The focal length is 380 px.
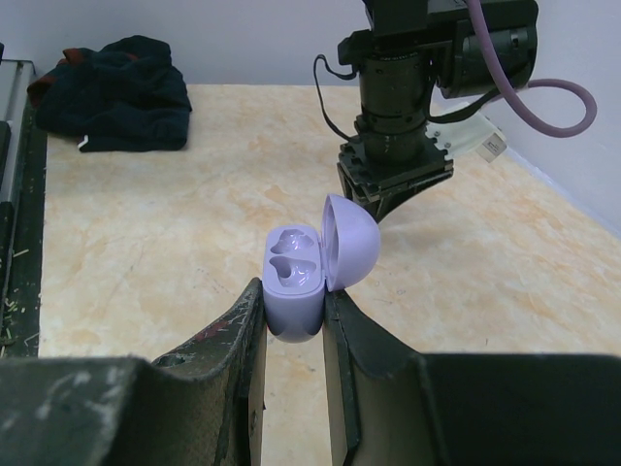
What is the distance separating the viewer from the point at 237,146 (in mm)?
532

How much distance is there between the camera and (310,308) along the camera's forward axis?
11.8 cm

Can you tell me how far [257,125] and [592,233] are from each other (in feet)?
1.692

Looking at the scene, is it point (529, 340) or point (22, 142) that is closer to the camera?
point (529, 340)

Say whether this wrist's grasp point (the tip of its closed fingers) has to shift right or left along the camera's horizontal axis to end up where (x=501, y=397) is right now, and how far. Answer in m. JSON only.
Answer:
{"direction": "right", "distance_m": 0.020}

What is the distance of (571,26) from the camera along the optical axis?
574 mm

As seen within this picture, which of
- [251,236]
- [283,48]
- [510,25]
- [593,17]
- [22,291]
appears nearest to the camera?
[510,25]

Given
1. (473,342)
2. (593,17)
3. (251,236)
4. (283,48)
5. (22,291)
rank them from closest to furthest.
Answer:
1. (22,291)
2. (473,342)
3. (251,236)
4. (593,17)
5. (283,48)

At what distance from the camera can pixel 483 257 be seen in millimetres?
451

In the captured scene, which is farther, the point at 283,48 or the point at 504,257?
the point at 283,48

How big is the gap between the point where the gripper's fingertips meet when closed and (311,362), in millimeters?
180

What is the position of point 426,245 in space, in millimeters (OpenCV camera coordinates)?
(137, 11, 447)

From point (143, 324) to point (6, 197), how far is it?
214 mm

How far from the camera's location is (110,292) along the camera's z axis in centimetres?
32.1

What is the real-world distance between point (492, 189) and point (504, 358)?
0.608m

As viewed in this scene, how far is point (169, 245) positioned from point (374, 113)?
8.99 inches

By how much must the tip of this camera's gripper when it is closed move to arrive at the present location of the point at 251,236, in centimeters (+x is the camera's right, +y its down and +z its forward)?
(-5.8, -2.0, 25.4)

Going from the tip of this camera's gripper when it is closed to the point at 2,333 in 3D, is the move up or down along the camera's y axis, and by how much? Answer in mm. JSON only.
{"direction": "down", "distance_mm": 52}

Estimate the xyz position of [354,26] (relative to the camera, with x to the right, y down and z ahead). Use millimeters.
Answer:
(89, -419, 756)

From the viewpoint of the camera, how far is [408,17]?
25.0cm

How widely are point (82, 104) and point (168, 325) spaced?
0.324 m

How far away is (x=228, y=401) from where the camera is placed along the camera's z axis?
6.7 cm

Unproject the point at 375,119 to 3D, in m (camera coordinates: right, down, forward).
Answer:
(0.054, -0.098, 0.320)

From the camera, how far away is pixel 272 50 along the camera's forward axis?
0.726m

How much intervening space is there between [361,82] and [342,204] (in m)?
0.210

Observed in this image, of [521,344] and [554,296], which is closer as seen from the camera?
[521,344]

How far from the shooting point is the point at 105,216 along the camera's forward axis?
385mm
